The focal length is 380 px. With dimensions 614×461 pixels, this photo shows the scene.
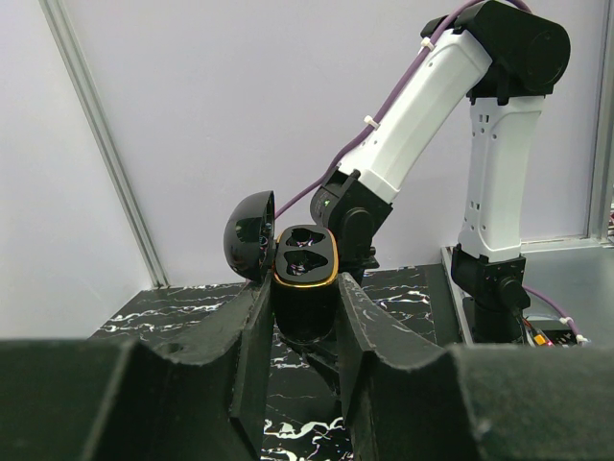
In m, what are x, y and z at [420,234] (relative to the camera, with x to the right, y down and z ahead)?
(0.254, 0.002, 0.844)

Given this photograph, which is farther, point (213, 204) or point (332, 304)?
point (213, 204)

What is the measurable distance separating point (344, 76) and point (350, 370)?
739 millimetres

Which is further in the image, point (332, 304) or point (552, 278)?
point (552, 278)

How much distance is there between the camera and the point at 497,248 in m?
0.45

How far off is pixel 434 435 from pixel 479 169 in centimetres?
45.3

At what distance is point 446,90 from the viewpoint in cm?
37.4

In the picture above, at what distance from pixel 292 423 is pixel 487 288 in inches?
11.99

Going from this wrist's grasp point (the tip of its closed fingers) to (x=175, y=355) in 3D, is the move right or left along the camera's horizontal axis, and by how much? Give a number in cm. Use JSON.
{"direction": "left", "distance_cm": 2.3}

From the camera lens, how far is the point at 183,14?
74.4 cm

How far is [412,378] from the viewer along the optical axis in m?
0.04

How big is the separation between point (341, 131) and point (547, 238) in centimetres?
48.9

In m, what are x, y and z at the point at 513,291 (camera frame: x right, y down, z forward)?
(0.254, 0.071, 0.460)

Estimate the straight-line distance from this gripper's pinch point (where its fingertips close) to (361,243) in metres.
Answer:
0.24

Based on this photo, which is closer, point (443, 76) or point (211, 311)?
point (443, 76)

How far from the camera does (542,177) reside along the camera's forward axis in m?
0.74

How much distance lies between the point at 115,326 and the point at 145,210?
0.957ft

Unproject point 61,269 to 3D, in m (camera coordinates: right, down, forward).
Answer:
(-0.500, 0.072, 0.751)

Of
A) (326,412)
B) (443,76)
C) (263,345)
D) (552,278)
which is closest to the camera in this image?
(263,345)

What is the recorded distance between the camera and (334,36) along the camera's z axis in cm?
71.1

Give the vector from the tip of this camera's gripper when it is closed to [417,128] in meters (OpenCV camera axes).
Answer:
(0.114, -0.127, 0.232)

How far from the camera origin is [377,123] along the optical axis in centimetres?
39.7

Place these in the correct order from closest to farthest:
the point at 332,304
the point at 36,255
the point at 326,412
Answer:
the point at 332,304
the point at 326,412
the point at 36,255

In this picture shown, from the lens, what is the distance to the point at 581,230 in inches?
29.94

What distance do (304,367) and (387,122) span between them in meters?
0.39

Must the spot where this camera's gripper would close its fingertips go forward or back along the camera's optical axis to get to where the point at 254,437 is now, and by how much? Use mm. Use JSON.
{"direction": "back", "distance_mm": 60}

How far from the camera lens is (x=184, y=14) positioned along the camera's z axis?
0.74 metres
